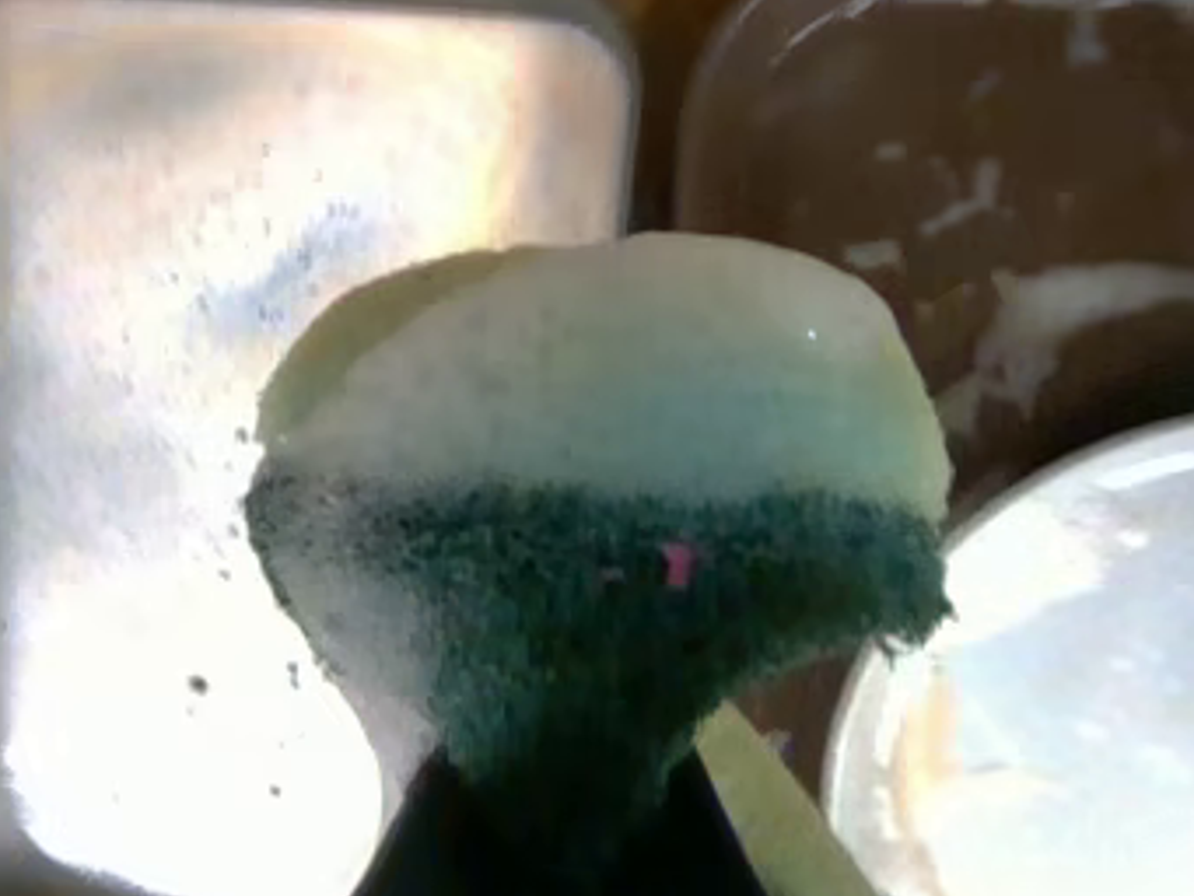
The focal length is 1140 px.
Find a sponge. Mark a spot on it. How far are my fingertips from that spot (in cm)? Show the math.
Where the fingertips would meet: at (561, 724), depth ≈ 9.5 cm
Sponge: at (597, 495), depth ≈ 7.4 cm
Ahead = object depth − fingertip depth = 7.4 − 9.5 = -2.1 cm
Right of the fingertips ≈ 0.3 cm
Down from the fingertips ≈ -2.2 cm
Straight-line distance = √(ahead² + right² + down²) = √((-2.1)² + 0.3² + (-2.2)²) = 3.1 cm
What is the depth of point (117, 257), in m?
0.29
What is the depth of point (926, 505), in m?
0.08
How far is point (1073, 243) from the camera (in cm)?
24.5
